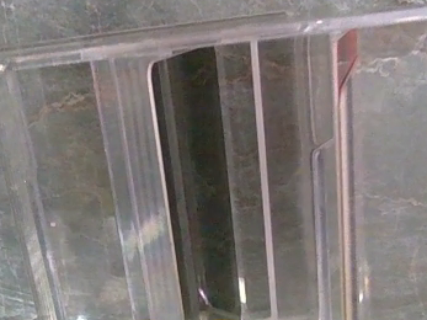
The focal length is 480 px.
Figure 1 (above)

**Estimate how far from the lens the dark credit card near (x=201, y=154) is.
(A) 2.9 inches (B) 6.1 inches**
(B) 6.1 inches

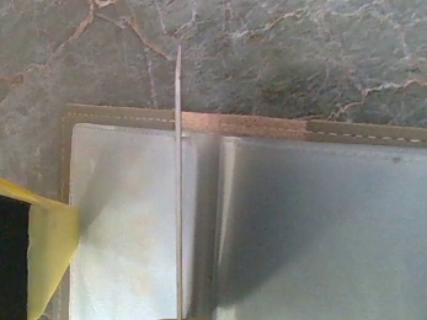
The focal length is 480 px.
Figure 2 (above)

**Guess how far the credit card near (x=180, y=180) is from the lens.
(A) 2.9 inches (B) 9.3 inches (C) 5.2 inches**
(C) 5.2 inches

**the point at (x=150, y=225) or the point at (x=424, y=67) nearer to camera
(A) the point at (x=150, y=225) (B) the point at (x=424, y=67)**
(B) the point at (x=424, y=67)

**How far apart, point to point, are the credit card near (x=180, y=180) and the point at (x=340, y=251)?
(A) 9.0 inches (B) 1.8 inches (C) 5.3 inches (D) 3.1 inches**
(B) 1.8 inches

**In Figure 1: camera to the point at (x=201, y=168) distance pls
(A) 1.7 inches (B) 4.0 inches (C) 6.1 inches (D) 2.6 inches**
(C) 6.1 inches

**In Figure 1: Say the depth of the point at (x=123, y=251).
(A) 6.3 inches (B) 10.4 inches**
(A) 6.3 inches

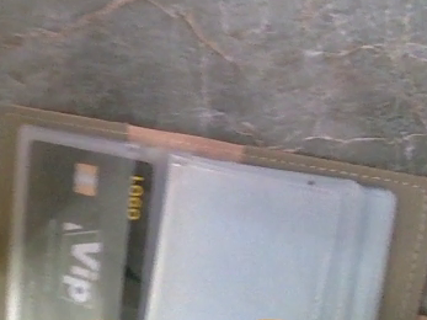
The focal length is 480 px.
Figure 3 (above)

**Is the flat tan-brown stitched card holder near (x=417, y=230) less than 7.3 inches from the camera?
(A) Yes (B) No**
(A) Yes

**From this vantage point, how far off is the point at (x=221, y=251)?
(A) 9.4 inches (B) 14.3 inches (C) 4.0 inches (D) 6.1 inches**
(D) 6.1 inches

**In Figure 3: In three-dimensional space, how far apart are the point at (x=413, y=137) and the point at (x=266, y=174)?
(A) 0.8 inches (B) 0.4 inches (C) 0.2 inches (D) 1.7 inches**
(D) 1.7 inches

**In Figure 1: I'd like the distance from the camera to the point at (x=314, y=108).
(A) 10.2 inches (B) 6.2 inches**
(B) 6.2 inches

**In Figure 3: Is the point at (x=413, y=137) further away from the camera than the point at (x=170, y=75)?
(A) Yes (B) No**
(B) No

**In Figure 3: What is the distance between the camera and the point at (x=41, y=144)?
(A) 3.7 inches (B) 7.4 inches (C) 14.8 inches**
(B) 7.4 inches

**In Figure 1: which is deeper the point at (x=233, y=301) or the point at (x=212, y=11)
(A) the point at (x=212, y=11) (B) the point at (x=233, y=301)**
(B) the point at (x=233, y=301)

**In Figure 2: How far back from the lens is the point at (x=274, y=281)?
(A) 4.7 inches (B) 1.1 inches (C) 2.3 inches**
(A) 4.7 inches

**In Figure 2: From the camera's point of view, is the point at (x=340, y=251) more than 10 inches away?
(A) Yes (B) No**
(B) No

